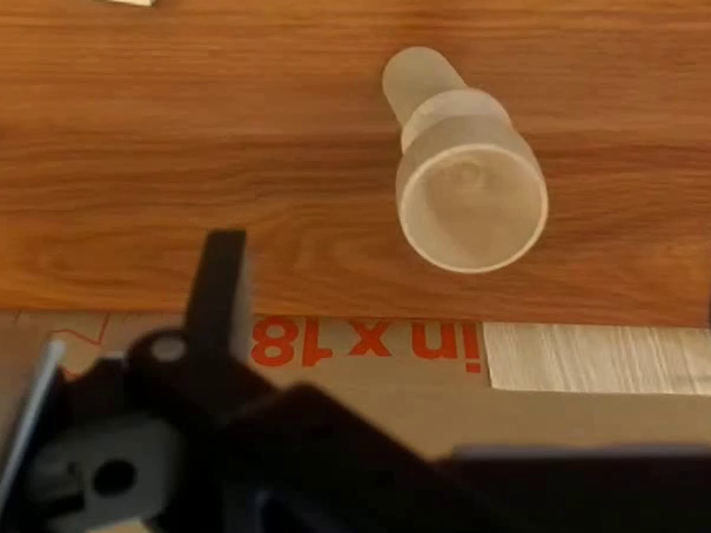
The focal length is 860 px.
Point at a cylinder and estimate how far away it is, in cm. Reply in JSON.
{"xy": [418, 76], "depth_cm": 35.0}
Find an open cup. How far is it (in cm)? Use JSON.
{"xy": [471, 209], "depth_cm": 28.6}
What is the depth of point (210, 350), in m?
0.117
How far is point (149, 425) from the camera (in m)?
0.108
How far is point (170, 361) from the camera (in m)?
0.111
